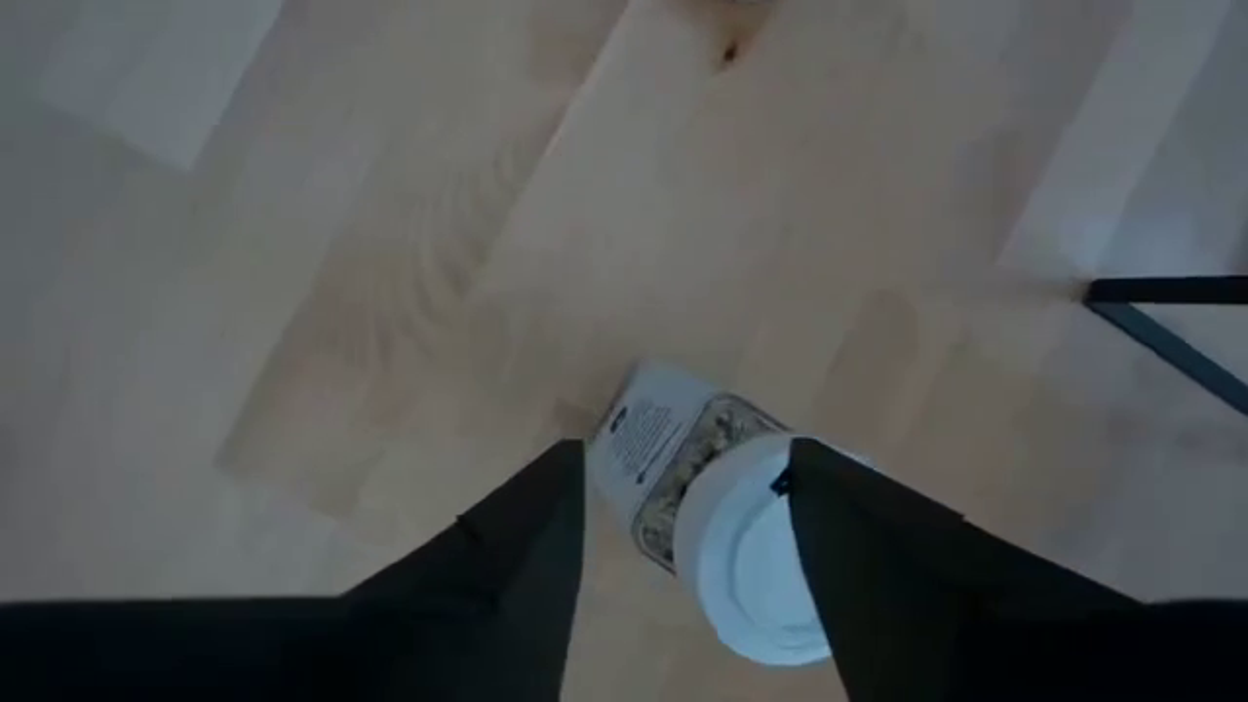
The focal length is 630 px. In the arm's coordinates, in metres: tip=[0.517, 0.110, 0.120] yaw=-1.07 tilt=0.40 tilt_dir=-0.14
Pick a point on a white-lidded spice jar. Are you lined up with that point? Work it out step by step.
White-lidded spice jar: at (726, 525)
Spot straight below the gripper: (581, 392)
Gap right in the picture ≈ 0.007 m
Gap up in the picture ≈ -0.013 m
Picture right, in the arm's axes = (cos(yaw), sin(yaw)) = (cos(-1.07), sin(-1.07)) = (0.480, -0.877)
Picture up, in the arm's axes = (-sin(yaw), cos(yaw)) = (0.877, 0.480)
Move = gap right × picture right + gap up × picture up = 0.007 × (0.480, -0.877) + (-0.013) × (0.877, 0.480) = (-0.008, -0.012) m
New position = tip + move = (0.517, 0.110) + (-0.008, -0.012) = (0.509, 0.098) m
Length of the move = √((-0.008)² + (-0.012)²) = 0.014 m
Lined up (within 0.02 m)? 0.014 < 0.02, so yes
